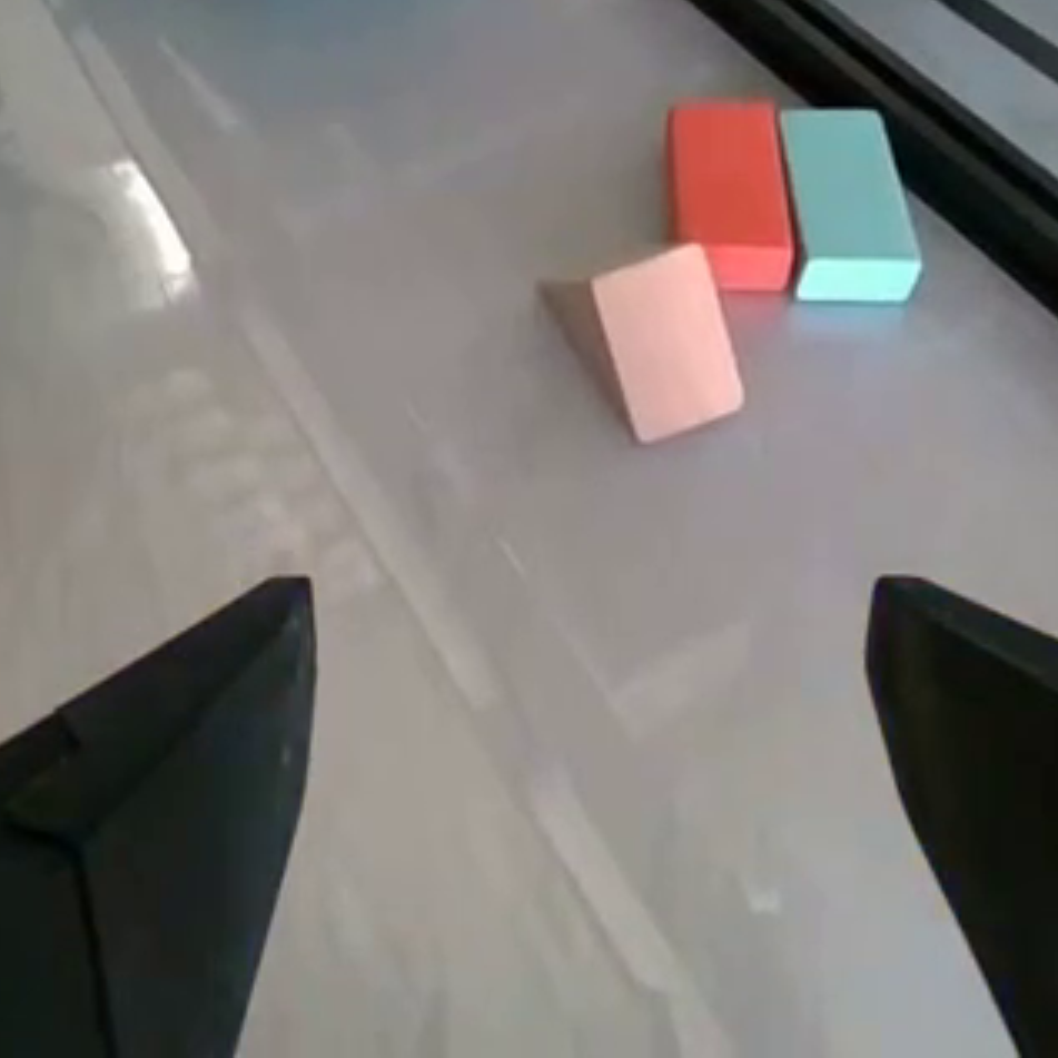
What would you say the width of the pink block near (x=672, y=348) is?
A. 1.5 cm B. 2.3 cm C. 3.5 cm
C
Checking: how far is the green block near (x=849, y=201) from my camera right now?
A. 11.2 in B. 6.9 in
A
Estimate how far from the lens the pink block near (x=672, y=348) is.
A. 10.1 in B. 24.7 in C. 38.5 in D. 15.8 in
A
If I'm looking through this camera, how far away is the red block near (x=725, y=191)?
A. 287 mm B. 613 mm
A
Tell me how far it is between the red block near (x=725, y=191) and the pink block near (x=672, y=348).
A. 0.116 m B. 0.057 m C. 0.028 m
B
